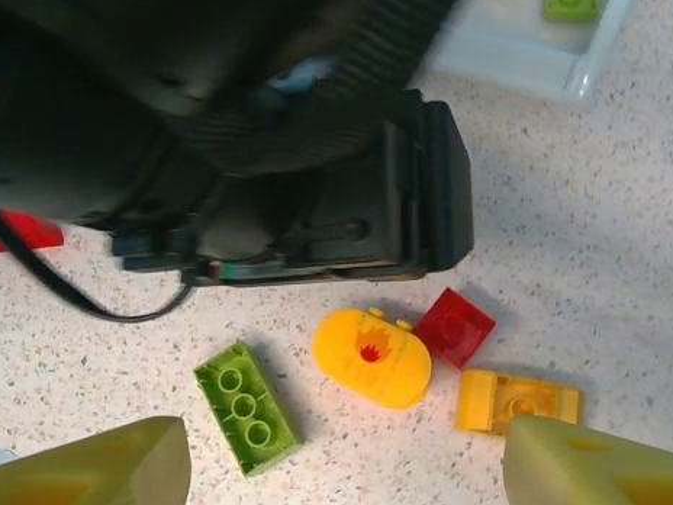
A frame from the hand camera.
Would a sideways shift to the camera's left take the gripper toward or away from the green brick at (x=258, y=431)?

toward

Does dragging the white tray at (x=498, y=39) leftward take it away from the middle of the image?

no

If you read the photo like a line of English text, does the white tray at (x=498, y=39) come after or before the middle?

after

